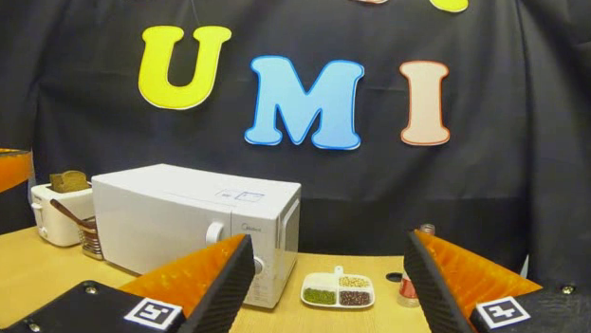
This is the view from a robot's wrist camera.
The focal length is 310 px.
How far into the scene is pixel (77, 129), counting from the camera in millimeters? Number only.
891
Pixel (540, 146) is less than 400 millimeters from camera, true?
no
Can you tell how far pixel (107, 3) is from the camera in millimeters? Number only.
872
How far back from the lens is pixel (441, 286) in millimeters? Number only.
99
